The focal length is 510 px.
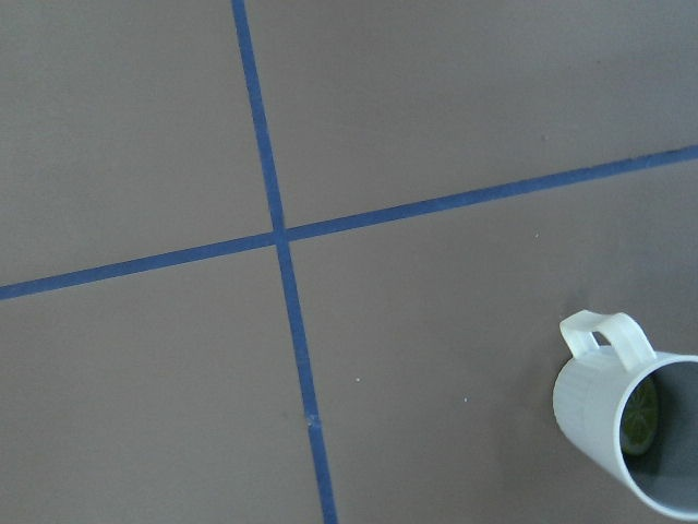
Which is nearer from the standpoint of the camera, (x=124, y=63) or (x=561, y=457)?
(x=561, y=457)

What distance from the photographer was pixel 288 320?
0.37 metres

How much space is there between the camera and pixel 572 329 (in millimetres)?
345

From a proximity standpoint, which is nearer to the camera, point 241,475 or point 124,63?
point 241,475

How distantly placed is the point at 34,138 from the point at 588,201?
421 mm

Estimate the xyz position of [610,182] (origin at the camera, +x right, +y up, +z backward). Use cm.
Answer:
(19.4, 6.1, -37.7)

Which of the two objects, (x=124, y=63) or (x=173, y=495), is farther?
(x=124, y=63)

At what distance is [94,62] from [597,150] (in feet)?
1.27

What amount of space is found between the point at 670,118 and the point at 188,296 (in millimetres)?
383

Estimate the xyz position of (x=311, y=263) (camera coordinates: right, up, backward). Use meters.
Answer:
(-0.028, 0.001, -0.376)

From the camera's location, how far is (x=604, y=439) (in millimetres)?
283

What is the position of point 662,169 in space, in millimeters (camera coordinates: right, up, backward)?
(233, 71, -376)

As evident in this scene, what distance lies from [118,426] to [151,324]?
0.08m

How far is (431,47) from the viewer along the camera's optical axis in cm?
38.6

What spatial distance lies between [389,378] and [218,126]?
228 millimetres

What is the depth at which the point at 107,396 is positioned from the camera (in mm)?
371

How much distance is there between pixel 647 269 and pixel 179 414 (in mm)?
358

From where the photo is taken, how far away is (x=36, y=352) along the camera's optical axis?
0.37 meters

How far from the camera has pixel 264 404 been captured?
1.210ft

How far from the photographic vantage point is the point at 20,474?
0.37 metres

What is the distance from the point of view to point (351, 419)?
368 millimetres
